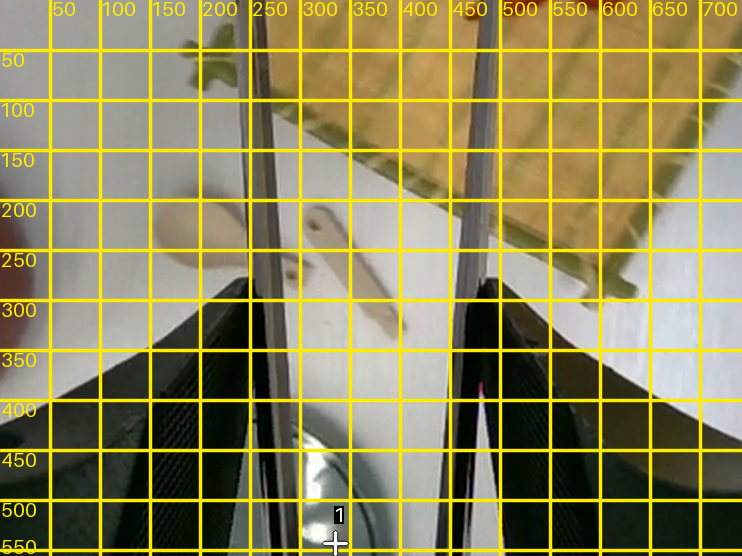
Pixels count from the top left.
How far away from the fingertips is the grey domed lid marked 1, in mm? 264 millimetres
